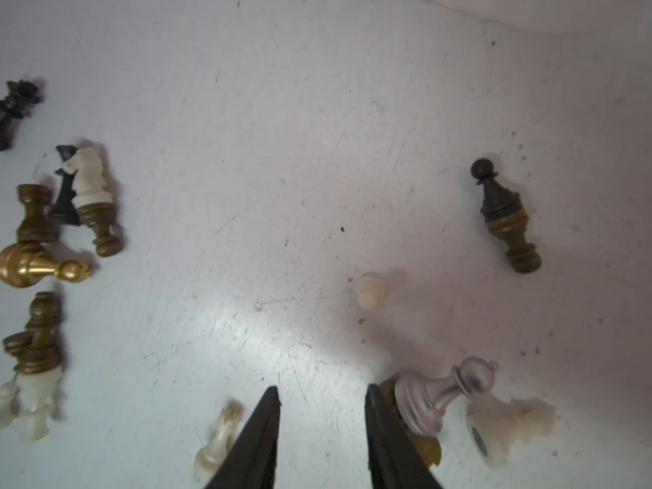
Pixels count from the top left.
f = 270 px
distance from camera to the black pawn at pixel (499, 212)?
11.8 cm

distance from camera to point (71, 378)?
17.1 cm

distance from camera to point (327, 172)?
14.2 cm

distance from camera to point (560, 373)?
12.9 cm

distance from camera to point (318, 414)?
14.8 cm

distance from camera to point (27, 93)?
16.2 cm

